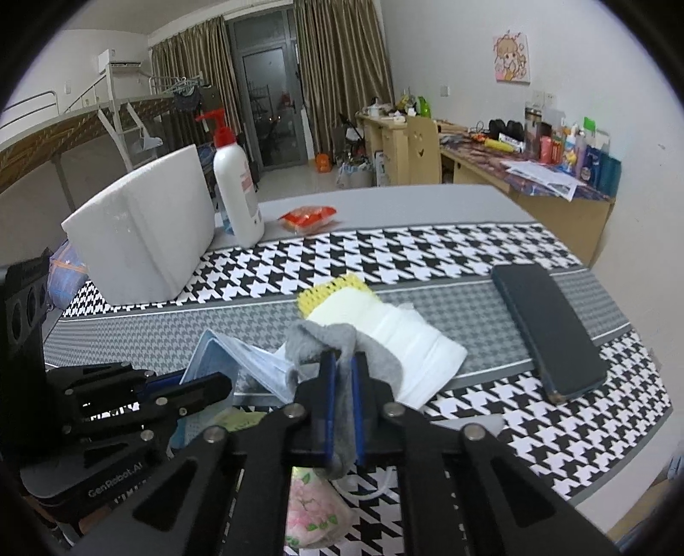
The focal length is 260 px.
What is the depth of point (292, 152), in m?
3.47
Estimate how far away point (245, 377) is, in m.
0.20
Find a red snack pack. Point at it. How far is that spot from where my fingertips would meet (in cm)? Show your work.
Where the fingertips would meet: pixel (344, 363), depth ≈ 12.9 cm
Red snack pack: pixel (302, 220), depth ≈ 35.0 cm
Forward = object depth - fingertip depth = 35.0 - 12.9 = 22.1 cm
Right of the fingertips ≈ -5.6 cm
Down from the fingertips ≈ -13.4 cm
Distance = √(forward² + right² + down²) = √(22.1² + (-5.6)² + (-13.4)²) = 26.4 cm
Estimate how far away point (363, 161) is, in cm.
229.1
